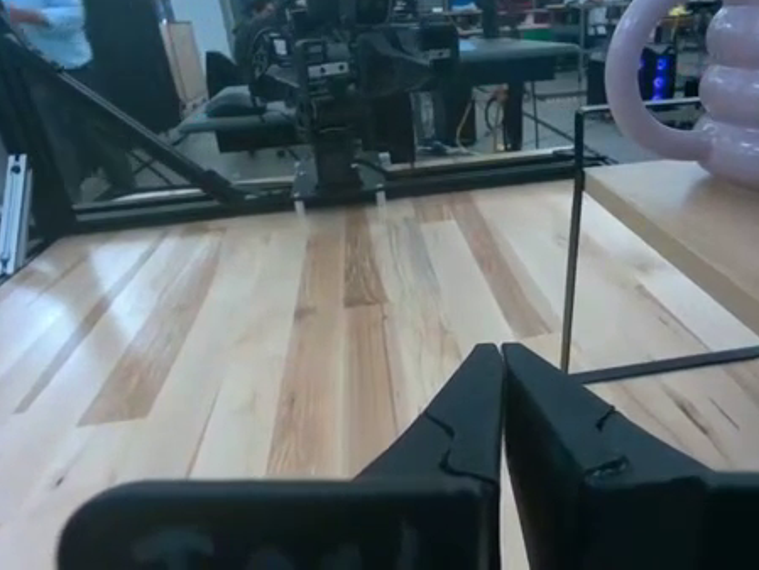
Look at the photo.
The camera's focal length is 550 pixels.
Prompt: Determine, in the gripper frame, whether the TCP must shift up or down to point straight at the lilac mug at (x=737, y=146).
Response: up

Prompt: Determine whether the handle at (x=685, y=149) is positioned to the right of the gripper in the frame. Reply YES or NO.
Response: YES

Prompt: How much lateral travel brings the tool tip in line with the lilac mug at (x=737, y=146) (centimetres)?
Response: 11.8 centimetres right

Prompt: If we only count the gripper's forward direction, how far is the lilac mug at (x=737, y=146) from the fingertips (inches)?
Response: 5.9 inches

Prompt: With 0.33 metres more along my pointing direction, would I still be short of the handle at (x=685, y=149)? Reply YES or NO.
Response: NO

